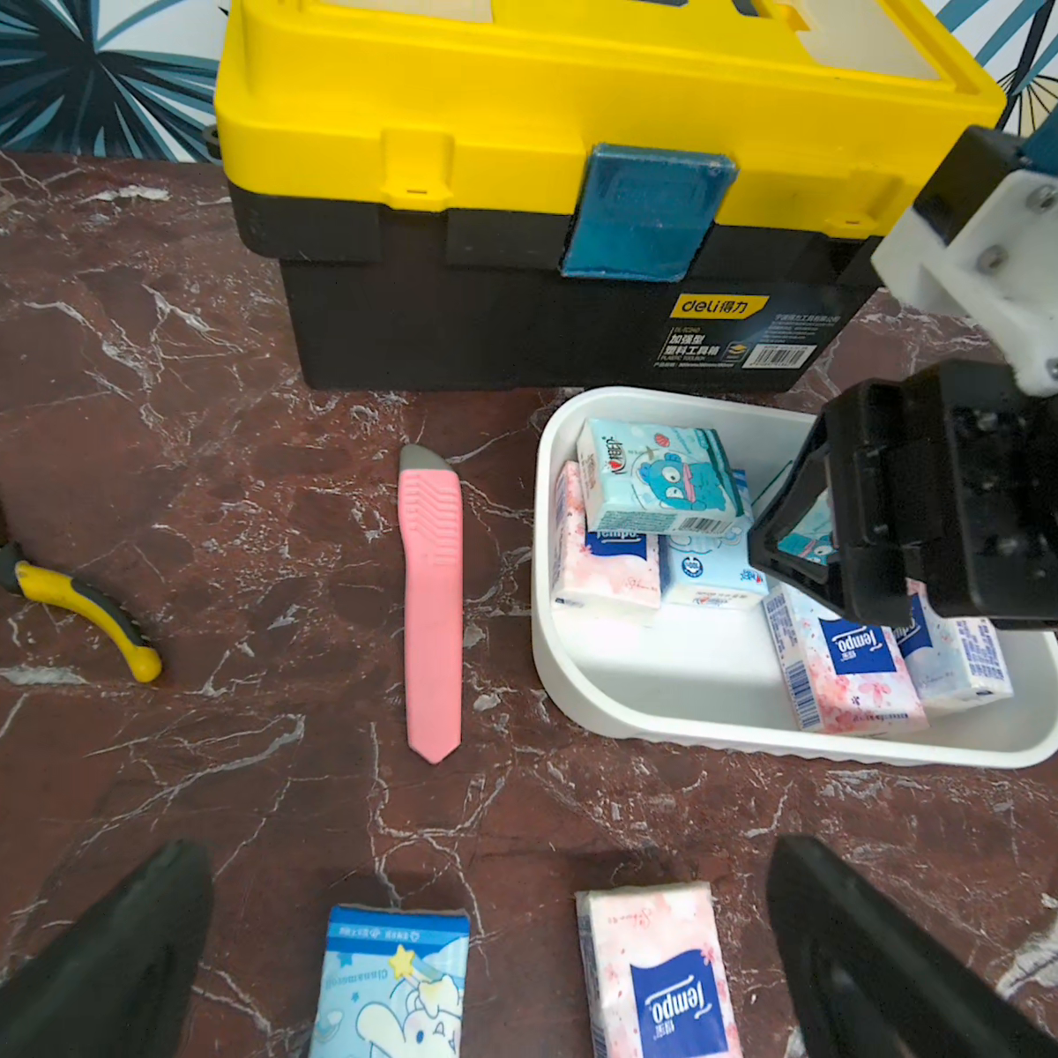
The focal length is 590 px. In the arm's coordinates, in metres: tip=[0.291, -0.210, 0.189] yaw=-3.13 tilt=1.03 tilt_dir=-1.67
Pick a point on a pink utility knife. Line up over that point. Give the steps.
Pink utility knife: at (433, 509)
Spot straight below the gripper: (406, 892)
Error right in the picture ~ 0.001 m
Error up in the picture ~ 0.166 m
Picture right, in the arm's axes = (cos(yaw), sin(yaw)) = (cos(-3.13), sin(-3.13)) = (-1.000, -0.012)
Picture up, in the arm's axes = (-sin(yaw), cos(yaw)) = (0.012, -1.000)
Move = error right * picture right + error up * picture up = 0.001 * (-1.000, -0.012) + 0.166 * (0.012, -1.000) = (0.001, -0.166) m
Target = tip + move = (0.291, -0.210) + (0.001, -0.166) = (0.292, -0.376) m
Distance to move = sqrt(0.001**2 + (-0.166)**2) = 0.166 m
Lined up to begin with (within 0.02 m)? 0.166 >= 0.02, so no
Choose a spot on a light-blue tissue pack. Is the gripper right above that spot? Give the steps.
Light-blue tissue pack: at (392, 986)
Spot straight below the gripper: (406, 892)
Error right in the picture ~ -0.005 m
Error up in the picture ~ -0.027 m
Picture right, in the arm's axes = (cos(yaw), sin(yaw)) = (cos(-3.13), sin(-3.13)) = (-1.000, -0.012)
Picture up, in the arm's axes = (-sin(yaw), cos(yaw)) = (0.012, -1.000)
Move = error right * picture right + error up * picture up = -0.005 * (-1.000, -0.012) + (-0.027) * (0.012, -1.000) = (0.005, 0.027) m
Target = tip + move = (0.291, -0.210) + (0.005, 0.027) = (0.296, -0.183) m
Distance to move = sqrt(0.005**2 + 0.027**2) = 0.027 m
Lined up (within 0.02 m)? 0.027 >= 0.02, so no
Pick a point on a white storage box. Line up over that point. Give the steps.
White storage box: at (674, 681)
Spot straight below the gripper: (406, 892)
Error right in the picture ~ 0.129 m
Error up in the picture ~ 0.089 m
Picture right, in the arm's axes = (cos(yaw), sin(yaw)) = (cos(-3.13), sin(-3.13)) = (-1.000, -0.012)
Picture up, in the arm's axes = (-sin(yaw), cos(yaw)) = (0.012, -1.000)
Move = error right * picture right + error up * picture up = 0.129 * (-1.000, -0.012) + 0.089 * (0.012, -1.000) = (-0.128, -0.091) m
Target = tip + move = (0.291, -0.210) + (-0.128, -0.091) = (0.163, -0.301) m
Distance to move = sqrt((-0.128)**2 + (-0.091)**2) = 0.157 m
Lined up to begin with (within 0.02 m)? 0.157 >= 0.02, so no
